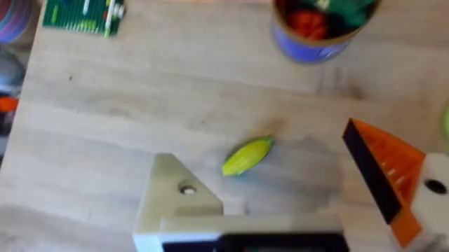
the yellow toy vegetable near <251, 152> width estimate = 35 mm
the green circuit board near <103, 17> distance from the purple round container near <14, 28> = 234 mm
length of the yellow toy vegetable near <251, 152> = 100 mm
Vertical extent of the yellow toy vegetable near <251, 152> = 25 mm
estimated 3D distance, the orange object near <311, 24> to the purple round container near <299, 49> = 40 mm
